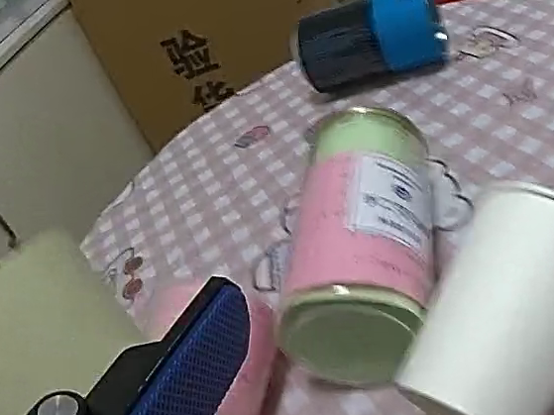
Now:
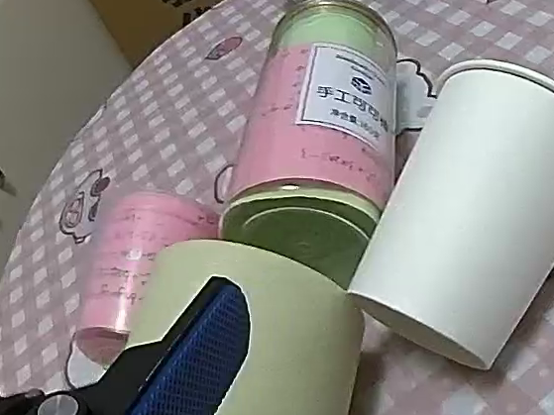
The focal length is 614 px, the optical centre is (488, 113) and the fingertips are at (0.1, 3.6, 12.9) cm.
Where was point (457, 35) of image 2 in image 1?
[481, 138]
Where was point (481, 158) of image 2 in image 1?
[518, 271]
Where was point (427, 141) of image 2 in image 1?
[466, 253]
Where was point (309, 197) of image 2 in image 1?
[360, 297]
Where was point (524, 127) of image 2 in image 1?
[552, 242]
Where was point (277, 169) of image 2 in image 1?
[331, 272]
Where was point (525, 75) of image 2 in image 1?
[553, 196]
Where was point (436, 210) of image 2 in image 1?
[475, 314]
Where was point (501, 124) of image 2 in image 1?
[532, 240]
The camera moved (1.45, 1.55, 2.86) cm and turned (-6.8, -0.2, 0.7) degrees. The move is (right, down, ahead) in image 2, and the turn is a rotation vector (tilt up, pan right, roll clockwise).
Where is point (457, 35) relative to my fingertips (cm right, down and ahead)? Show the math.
In image 1: (481, 138)
Lens distortion: small
Without the rotation = (481, 138) rotated by (6.8, 0.2, -0.7) degrees = (483, 65)
Shift in y = 65 - 35 = 30 px
Pixels from centre = 65 - 113 = -48 px
Depth = (focal length × move down - pixels from centre × move ahead) / shift = (614 × 1.55 - (-48) × 2.86) / 30 = (951.7 - (-137.28)) / 30 = 1088.98 / 30 = 36.3 cm
Right of the camera = (x - centre x) × depth / focal length = (457 - 488) × 36.3 / 614 = -1.8 cm
Down from the camera = (y - centre y) × depth / focal length = (35 - 113) × 36.3 / 614 = -4.6 cm
From the fingertips = (right, down, depth) - fingertips = (-1.8, -4.6, 36.3) - (0.1, 3.6, 12.9) = (-1.9, -8.2, 23.4) cm
Would the fingertips close on that exact spot? no
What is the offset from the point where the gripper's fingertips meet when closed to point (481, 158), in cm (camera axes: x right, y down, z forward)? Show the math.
In image 1: (518, 271)
Lens distortion: small
Without the rotation = (518, 271) rotated by (6.8, 0.2, -0.7) degrees = (521, 195)
Shift in x = 521 - 481 = 40 px
Pixels from centre = 521 - 488 = 33 px
Depth = (focal length × move right - pixels from centre × move ahead) / shift = (614 × 1.45 - 33 × 2.86) / 40 = (890.3 - 94.38) / 40 = 795.92 / 40 = 19.9 cm
Right of the camera = (x - centre x) × depth / focal length = (481 - 488) × 19.9 / 614 = -0.2 cm
Down from the camera = (y - centre y) × depth / focal length = (158 - 113) × 19.9 / 614 = 1.5 cm
From the fingertips = (right, down, depth) - fingertips = (-0.2, 1.5, 19.9) - (0.1, 3.6, 12.9) = (-0.3, -2.1, 7.0) cm
Would the fingertips close on that exact spot? no
